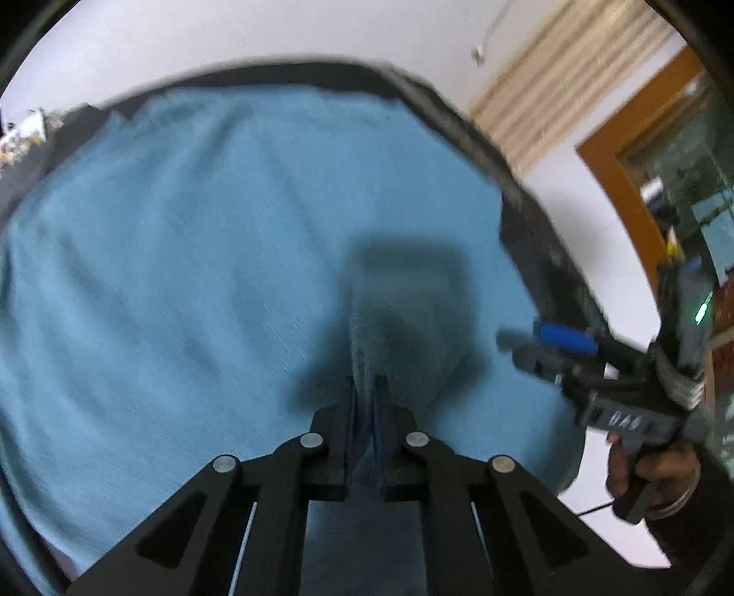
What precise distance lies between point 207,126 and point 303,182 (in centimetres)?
11.2

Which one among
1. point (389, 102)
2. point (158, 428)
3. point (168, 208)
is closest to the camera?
point (158, 428)

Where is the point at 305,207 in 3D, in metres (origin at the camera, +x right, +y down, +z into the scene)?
(-0.039, -0.072, 0.183)

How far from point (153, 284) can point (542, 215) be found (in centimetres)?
48.8

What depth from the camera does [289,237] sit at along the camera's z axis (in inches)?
6.80

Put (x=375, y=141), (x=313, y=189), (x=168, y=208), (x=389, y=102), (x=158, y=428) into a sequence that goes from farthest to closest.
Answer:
(x=389, y=102) → (x=375, y=141) → (x=313, y=189) → (x=168, y=208) → (x=158, y=428)

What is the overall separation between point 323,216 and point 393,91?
0.344 meters

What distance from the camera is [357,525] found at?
122 mm

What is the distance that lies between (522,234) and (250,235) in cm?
31.6

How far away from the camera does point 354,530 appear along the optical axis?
0.397ft

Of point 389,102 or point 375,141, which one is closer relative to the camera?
point 375,141

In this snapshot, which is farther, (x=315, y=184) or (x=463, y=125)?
(x=463, y=125)

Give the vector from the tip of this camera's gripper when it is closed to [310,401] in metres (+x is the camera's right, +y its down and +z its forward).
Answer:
(-0.026, 0.011, 0.008)

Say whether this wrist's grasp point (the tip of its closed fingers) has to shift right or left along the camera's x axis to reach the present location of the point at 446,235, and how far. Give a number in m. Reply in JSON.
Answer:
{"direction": "right", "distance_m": 0.066}

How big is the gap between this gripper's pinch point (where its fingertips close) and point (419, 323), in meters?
0.059

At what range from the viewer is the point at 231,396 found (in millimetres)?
135

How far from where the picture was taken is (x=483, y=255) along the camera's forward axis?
0.216 meters

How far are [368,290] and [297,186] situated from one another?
0.309 feet

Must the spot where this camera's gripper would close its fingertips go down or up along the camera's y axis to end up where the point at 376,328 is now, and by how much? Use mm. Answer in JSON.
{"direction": "up", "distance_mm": 26}

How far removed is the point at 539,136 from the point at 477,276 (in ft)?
3.343

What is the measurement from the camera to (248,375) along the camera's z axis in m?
0.141

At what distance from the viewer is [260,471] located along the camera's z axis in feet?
0.213

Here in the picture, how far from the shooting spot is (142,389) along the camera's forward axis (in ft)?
0.403

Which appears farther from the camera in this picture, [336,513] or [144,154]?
[144,154]

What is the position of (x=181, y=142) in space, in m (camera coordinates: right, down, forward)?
(-0.147, -0.139, 0.165)

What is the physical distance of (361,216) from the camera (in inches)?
7.67

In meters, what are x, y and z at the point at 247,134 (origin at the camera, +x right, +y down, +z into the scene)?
(-0.096, -0.150, 0.188)
